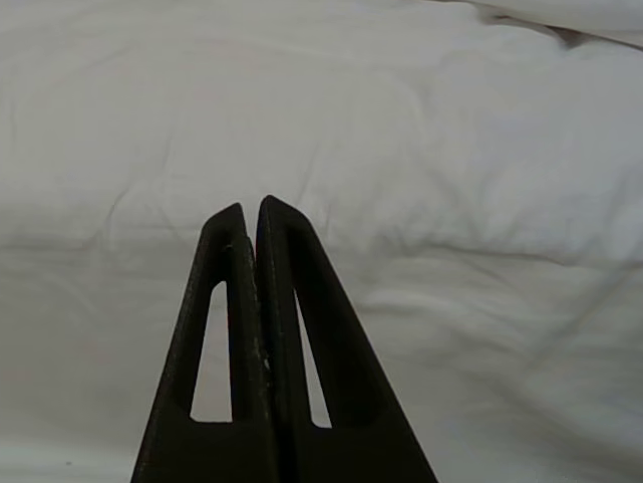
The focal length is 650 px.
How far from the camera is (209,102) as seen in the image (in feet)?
1.290

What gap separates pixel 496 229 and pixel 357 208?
0.255ft

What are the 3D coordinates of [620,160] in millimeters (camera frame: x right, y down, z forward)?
(167, -46, 417)

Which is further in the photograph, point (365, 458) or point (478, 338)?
point (478, 338)

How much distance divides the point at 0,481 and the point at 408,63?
40.6cm

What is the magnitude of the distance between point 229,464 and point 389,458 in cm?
2.0

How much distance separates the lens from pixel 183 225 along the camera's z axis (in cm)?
35.1

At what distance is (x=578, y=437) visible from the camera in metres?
0.459

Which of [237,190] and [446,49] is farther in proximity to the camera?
[446,49]

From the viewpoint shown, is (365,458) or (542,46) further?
(542,46)

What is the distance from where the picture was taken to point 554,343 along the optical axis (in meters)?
0.419

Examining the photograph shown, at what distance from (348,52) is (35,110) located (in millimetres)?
219

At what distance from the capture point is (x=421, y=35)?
1.663 feet

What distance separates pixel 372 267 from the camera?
383mm

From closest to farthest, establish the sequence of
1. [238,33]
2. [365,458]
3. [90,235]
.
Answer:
1. [365,458]
2. [90,235]
3. [238,33]

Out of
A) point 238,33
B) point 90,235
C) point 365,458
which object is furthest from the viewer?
point 238,33

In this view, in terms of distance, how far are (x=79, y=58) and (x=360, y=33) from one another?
207 millimetres

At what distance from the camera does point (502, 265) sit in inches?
15.51

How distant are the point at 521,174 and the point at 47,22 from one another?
0.341 meters

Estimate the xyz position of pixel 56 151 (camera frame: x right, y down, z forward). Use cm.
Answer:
(-14.9, -5.1, 34.9)

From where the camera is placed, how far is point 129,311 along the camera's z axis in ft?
1.231

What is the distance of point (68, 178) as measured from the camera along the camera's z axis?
0.343 metres

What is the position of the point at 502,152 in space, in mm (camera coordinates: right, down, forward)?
(100, -51, 404)
